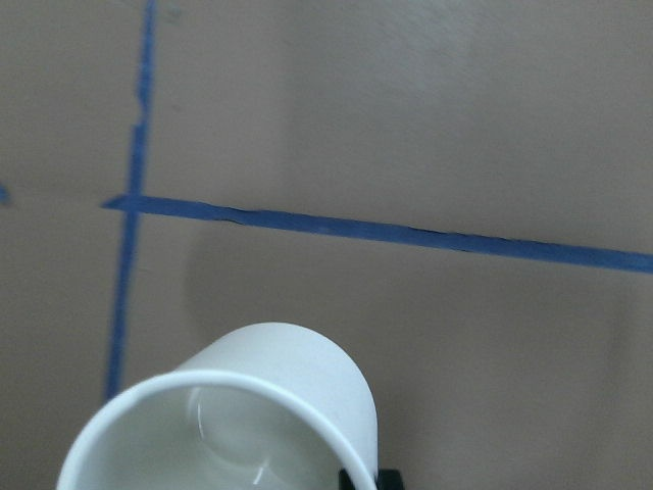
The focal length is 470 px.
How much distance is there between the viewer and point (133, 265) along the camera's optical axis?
27.2 centimetres

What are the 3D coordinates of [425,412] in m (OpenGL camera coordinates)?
(0.053, -0.092, -0.256)

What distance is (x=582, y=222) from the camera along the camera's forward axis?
0.823ft

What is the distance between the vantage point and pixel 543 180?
25.3 centimetres

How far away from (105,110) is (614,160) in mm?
285

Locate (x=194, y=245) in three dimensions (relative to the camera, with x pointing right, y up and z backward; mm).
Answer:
(-76, -1, -269)

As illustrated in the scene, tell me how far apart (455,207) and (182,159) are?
15.6 centimetres

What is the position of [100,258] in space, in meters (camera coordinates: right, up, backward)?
(-0.132, -0.009, -0.274)

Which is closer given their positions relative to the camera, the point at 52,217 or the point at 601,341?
the point at 601,341

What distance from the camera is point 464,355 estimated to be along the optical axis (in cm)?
25.5

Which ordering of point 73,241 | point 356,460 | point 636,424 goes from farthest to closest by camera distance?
point 73,241 > point 636,424 > point 356,460

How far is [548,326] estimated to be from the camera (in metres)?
0.252

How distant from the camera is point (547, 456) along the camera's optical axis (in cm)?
25.0

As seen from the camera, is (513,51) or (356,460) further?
(513,51)

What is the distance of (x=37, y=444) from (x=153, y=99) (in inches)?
8.38

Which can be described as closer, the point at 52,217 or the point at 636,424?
the point at 636,424

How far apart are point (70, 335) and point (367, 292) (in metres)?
0.174

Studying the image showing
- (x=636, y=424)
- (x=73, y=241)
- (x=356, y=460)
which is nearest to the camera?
(x=356, y=460)

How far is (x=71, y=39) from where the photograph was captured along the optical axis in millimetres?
277

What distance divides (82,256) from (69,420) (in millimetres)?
95

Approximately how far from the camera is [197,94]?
0.271 m

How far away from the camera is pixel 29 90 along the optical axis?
0.279 meters

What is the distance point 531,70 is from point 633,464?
0.708 ft
